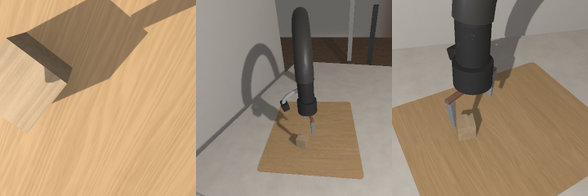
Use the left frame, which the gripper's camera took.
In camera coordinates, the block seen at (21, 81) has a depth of 12.3cm.
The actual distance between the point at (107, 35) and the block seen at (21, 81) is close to 6.3cm.
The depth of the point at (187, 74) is 16.3cm.
